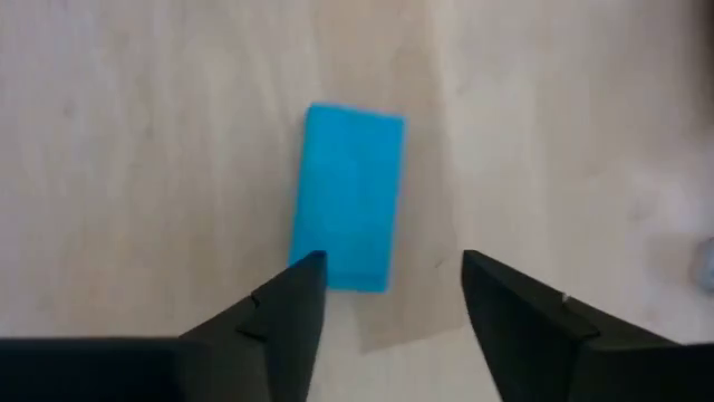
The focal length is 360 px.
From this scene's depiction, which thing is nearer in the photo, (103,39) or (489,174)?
(103,39)

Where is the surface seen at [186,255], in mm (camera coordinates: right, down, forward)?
(-60, 18, 126)

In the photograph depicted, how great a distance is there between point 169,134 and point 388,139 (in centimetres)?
7.6

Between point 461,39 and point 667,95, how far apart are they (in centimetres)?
12.1

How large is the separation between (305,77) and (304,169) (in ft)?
0.128

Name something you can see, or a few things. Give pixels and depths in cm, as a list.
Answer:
- light-blue block [348,195]: 12.4 cm

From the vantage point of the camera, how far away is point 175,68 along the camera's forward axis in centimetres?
12.5

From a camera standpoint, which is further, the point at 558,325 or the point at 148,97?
the point at 148,97

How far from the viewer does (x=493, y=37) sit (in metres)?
0.158

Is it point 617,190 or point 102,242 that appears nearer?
point 102,242

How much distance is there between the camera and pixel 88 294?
118 mm

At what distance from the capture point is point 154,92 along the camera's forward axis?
0.404 ft

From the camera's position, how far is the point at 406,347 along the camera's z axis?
0.481 feet

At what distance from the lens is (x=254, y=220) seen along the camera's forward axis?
0.132 metres

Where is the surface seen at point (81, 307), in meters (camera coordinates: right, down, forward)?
(-0.090, 0.034, 0.117)

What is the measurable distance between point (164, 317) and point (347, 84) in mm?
107

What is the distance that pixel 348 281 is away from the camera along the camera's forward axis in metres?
0.124

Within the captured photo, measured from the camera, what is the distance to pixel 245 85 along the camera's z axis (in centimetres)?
13.1
